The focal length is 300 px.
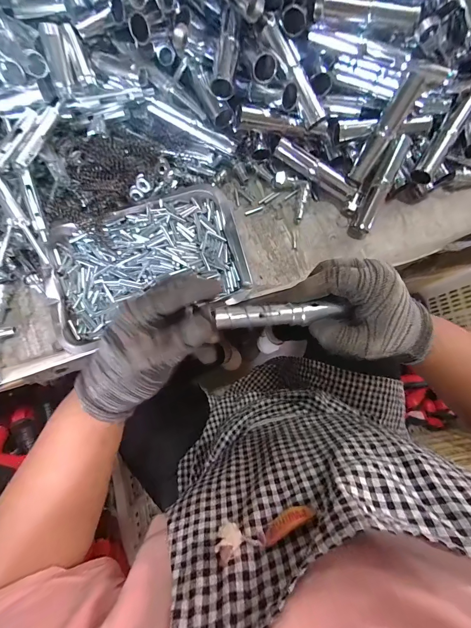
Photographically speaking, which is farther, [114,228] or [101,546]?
[101,546]

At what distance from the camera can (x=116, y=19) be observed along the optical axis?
0.39 meters

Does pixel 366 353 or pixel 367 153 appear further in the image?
pixel 367 153

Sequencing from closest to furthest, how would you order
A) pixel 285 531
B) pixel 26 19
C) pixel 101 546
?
pixel 285 531 → pixel 26 19 → pixel 101 546

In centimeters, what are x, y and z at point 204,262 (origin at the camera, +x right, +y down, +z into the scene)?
(-4.1, -6.8, 39.8)

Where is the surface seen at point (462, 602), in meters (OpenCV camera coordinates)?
(0.113, 0.143, 0.150)

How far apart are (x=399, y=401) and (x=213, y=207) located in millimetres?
443

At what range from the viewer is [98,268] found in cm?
40.3

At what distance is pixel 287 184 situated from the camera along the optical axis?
438 mm

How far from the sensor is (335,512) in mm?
189

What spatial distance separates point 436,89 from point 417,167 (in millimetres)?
109

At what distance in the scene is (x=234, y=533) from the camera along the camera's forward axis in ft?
0.70

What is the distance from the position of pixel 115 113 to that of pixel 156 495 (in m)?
0.61

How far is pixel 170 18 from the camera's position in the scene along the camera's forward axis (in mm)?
382

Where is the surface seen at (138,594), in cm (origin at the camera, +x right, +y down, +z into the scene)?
(-6.7, 19.3, 20.8)

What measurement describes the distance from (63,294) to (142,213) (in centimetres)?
15.0

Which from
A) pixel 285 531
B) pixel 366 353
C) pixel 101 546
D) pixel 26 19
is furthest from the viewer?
pixel 101 546

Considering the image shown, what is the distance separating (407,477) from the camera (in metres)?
0.23

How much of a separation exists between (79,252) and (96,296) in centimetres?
6.7

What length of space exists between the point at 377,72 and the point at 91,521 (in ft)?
2.00

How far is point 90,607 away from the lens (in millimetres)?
220

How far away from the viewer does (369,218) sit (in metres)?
0.41
